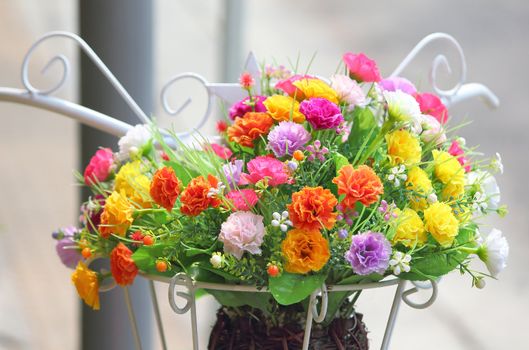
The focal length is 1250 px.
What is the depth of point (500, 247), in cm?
99.0
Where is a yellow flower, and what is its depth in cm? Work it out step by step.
Position in the image: (315, 90)
Endpoints: (292, 83), (337, 95)
Size in pixels = √((337 - 292)² + (95 - 83)²) = 47 px
True size ≈ 3.7 cm
Depth = focal length × true size / size in pixels = 1250 × 3.7 / 47 = 98.4 cm
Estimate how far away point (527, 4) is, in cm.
143.8
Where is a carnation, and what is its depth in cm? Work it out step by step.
Position in the image: (494, 252)
Endpoints: (494, 228), (494, 276)
Size in pixels = 276 - 228 = 48 px
True size ≈ 3.8 cm
Depth = focal length × true size / size in pixels = 1250 × 3.8 / 48 = 99.0 cm
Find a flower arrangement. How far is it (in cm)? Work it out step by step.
Position in the image: (294, 193)
Endpoints: (54, 233), (502, 169)
Size in pixels = √((502 - 54)² + (233 - 169)²) = 453 px
True size ≈ 35.3 cm
Depth = focal length × true size / size in pixels = 1250 × 35.3 / 453 = 97.4 cm
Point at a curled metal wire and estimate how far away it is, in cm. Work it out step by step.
Position in the image: (67, 71)
Endpoints: (27, 52), (149, 119)
Size in pixels = √((149 - 27)² + (119 - 52)²) = 139 px
True size ≈ 12.8 cm
Depth = focal length × true size / size in pixels = 1250 × 12.8 / 139 = 115.1 cm
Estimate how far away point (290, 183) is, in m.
0.95
